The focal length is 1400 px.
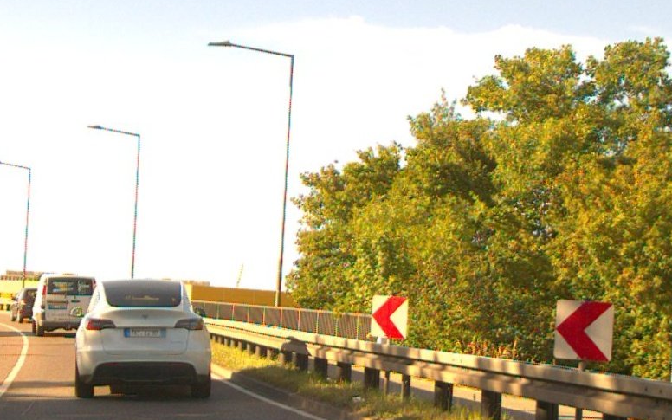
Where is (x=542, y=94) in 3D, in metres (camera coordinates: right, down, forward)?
(6.22, -3.32, 43.71)

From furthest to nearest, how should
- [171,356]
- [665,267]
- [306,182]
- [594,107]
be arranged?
[306,182], [594,107], [665,267], [171,356]

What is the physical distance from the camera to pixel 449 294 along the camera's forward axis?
27546 millimetres

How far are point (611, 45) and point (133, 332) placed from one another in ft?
91.0

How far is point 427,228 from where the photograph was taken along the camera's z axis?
2958 centimetres

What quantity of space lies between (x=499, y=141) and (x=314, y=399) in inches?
886

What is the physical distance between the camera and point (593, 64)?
139 feet

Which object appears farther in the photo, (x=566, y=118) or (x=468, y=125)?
(x=468, y=125)

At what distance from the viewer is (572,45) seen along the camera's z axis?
4258 centimetres

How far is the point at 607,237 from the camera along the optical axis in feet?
95.8

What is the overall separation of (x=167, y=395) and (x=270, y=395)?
5.07 feet

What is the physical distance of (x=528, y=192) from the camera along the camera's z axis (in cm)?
3823

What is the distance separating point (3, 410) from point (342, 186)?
2676 centimetres

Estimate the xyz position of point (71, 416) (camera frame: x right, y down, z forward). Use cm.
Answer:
(-324, 241, 1686)

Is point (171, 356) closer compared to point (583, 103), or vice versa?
point (171, 356)

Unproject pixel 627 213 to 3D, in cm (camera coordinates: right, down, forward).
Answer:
(573, 8, 2847)

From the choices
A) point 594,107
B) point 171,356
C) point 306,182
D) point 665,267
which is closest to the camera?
point 171,356

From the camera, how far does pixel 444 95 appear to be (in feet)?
134

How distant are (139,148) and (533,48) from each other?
88.9 ft

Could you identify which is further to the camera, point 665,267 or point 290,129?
point 290,129

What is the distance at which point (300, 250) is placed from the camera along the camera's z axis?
4219 cm

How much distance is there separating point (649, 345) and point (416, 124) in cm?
1567

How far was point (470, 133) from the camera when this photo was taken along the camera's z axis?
4061cm
